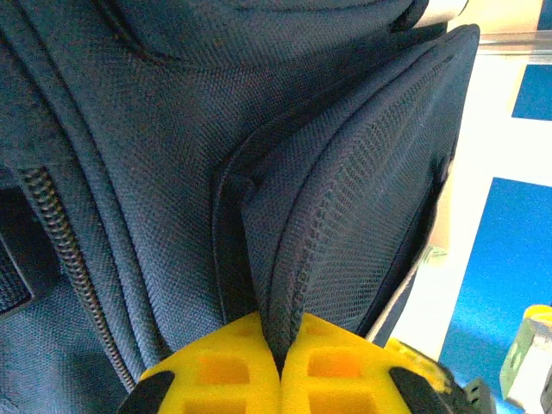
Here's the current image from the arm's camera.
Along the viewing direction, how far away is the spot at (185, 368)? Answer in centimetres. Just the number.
6.6
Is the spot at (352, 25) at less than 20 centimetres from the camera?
Yes
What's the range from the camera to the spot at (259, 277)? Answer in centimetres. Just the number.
8.6
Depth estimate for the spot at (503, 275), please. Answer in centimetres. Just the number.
59.8
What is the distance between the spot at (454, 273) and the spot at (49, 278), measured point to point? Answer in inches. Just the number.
27.1
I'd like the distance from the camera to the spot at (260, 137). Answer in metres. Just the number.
0.098
